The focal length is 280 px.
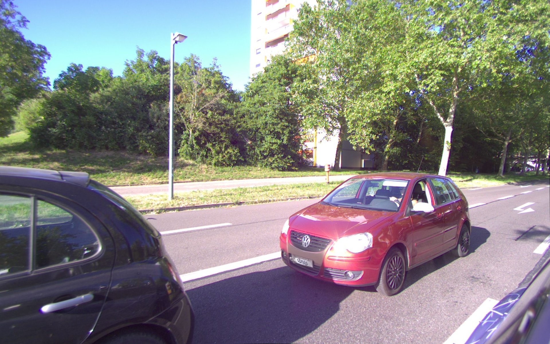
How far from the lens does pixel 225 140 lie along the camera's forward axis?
2319 centimetres

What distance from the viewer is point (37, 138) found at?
60.9ft

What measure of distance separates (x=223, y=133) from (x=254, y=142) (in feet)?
8.86

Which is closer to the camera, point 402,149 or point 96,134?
point 96,134

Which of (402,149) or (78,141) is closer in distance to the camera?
(78,141)

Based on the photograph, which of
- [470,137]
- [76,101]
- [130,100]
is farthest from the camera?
[470,137]

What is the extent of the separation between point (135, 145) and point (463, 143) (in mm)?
45232

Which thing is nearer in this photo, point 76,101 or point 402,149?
point 76,101

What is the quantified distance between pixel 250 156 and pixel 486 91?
20.4m

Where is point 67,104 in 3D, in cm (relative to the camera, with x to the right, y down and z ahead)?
(-1262, -383, 1761)

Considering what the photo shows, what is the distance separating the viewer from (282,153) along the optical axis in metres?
24.8

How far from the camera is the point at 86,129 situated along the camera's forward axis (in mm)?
18895

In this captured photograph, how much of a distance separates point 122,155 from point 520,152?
92.1 metres

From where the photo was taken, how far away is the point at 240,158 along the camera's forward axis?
2392 centimetres

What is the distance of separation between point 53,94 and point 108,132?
5.42 metres

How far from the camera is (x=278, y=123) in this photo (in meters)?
24.8

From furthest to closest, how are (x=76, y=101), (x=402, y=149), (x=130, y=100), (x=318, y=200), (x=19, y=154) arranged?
(x=402, y=149), (x=130, y=100), (x=76, y=101), (x=19, y=154), (x=318, y=200)

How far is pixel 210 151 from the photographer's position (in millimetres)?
21982

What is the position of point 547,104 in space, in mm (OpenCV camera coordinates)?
(31199, -6969, 32167)

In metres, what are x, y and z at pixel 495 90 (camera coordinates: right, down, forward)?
(20.33, -6.80, 25.78)

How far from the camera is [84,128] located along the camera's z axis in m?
18.7

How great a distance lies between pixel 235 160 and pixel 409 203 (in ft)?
63.3

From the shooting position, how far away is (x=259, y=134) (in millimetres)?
24269
